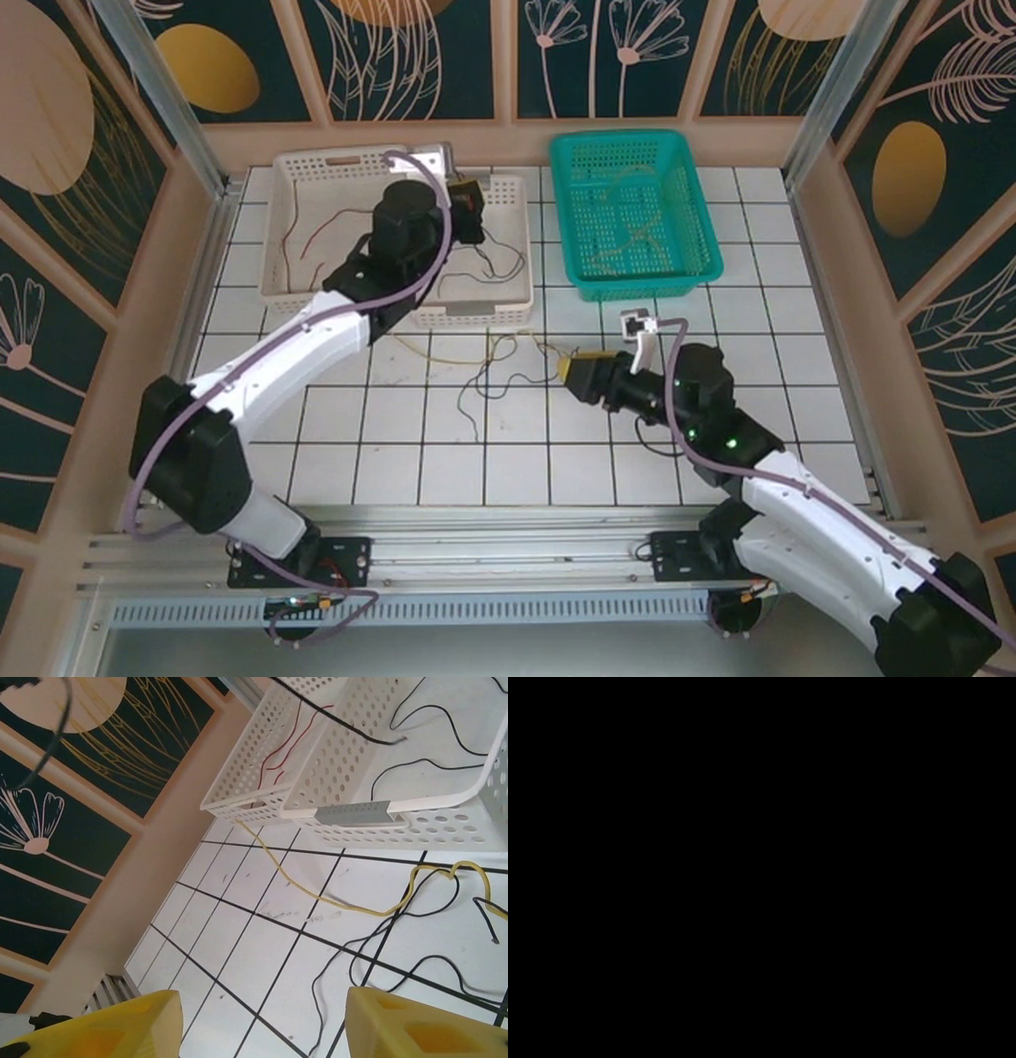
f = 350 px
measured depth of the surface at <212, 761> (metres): 0.830
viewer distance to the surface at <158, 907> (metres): 0.787
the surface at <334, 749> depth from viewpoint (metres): 0.422
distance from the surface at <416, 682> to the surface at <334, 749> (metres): 0.161
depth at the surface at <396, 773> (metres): 0.404
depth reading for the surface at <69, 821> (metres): 0.683
